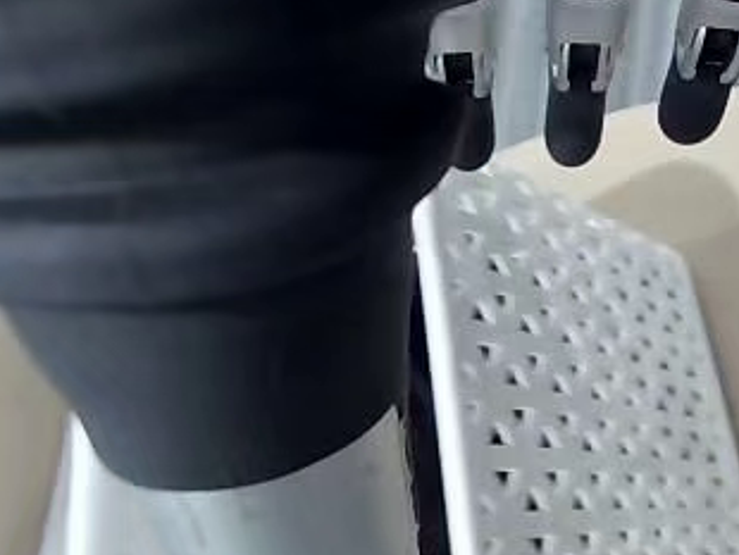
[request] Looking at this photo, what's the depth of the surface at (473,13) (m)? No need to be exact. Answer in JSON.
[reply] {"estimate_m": 0.13}
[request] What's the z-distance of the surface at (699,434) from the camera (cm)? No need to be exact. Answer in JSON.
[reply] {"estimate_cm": 20}
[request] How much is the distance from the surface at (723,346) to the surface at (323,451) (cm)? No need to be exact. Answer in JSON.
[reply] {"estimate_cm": 20}
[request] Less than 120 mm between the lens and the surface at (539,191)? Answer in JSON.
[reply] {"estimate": false}
